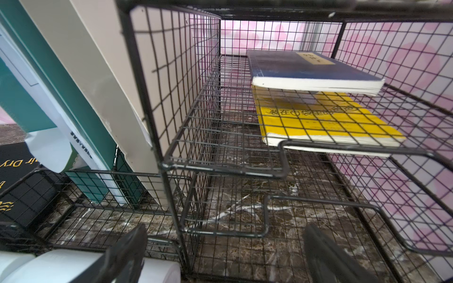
The left/right gap between the gripper fingers and the white dryer at (54, 264) measures 13.1 cm to the left.
Along the gripper's pointing direction, the white dryer at (54, 264) lies ahead of the fingertips by 0.5 cm.
